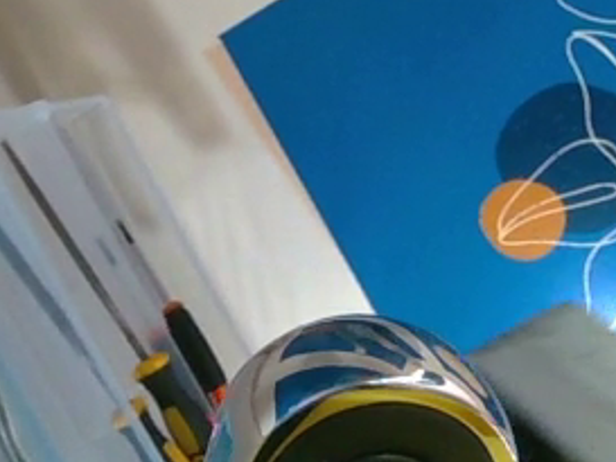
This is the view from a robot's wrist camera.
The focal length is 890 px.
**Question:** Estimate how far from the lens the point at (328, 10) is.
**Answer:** Roughly 0.644 m from the viewpoint.

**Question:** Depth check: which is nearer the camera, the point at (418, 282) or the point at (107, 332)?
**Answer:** That's the point at (107, 332).

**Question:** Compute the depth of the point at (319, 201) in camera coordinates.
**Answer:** Approximately 0.679 m.

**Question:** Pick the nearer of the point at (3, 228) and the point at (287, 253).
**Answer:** Closer: the point at (3, 228)

